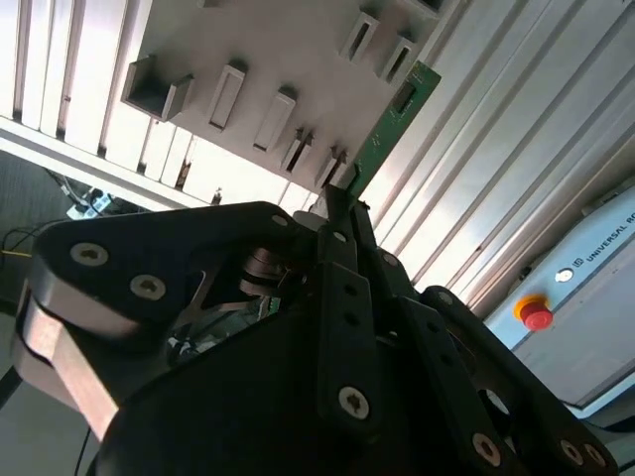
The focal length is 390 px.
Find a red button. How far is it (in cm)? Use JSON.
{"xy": [537, 317], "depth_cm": 40.0}
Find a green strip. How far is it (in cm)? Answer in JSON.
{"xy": [422, 79], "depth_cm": 14.9}
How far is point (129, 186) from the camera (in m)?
0.404
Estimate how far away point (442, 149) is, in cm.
37.1
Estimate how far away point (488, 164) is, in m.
0.377
